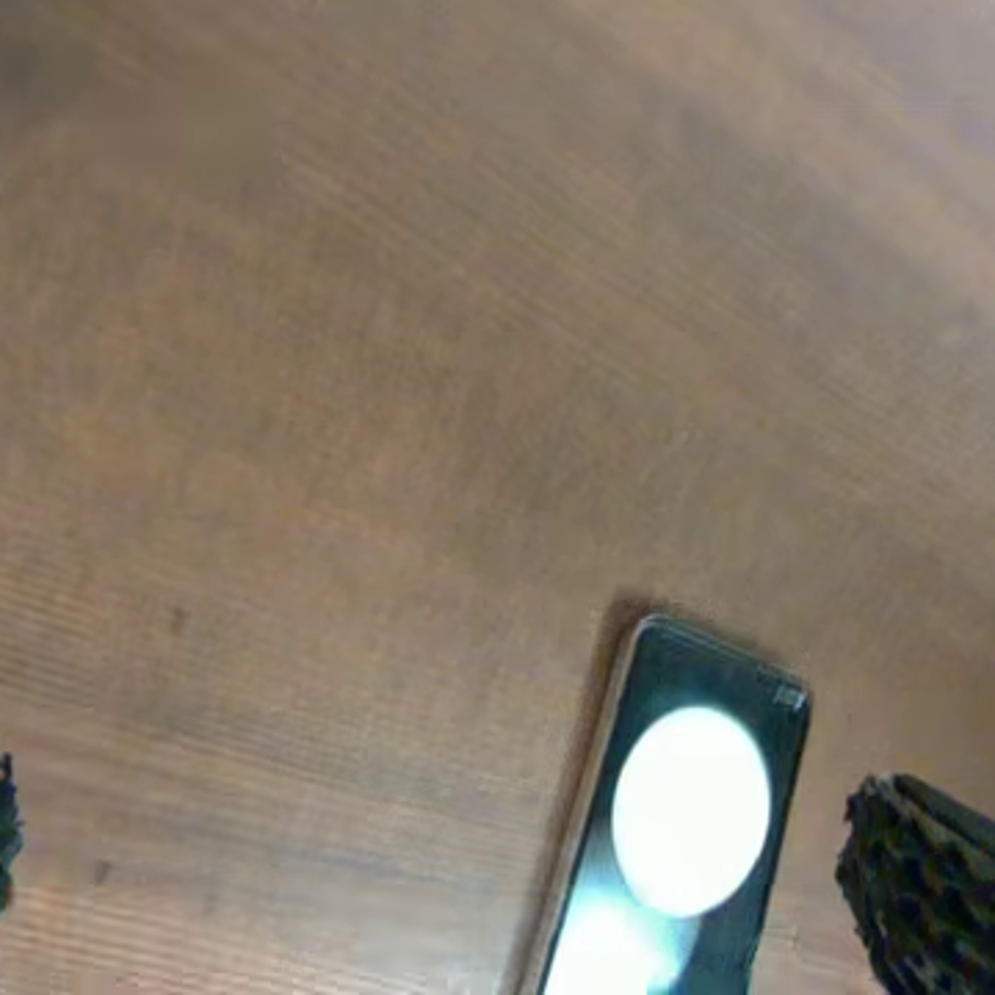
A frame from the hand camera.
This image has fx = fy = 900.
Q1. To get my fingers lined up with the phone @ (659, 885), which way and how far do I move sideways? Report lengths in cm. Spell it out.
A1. Right six centimetres.

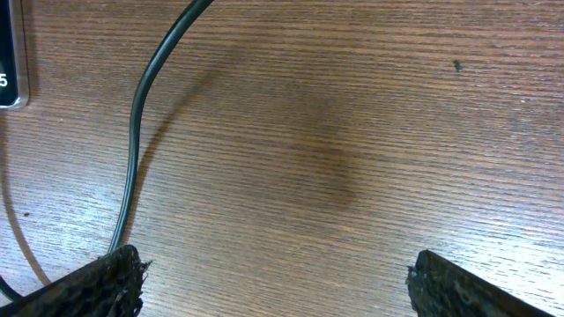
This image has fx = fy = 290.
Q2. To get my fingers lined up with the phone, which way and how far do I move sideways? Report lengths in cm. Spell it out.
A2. Left fifteen centimetres.

